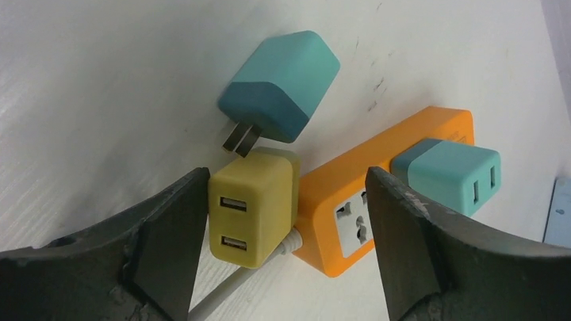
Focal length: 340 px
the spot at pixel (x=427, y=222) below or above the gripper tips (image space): below
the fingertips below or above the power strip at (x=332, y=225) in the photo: above
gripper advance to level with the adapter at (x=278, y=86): 2.2 centimeters
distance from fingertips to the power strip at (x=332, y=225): 5.1 centimeters
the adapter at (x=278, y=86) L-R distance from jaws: 0.4 centimeters left
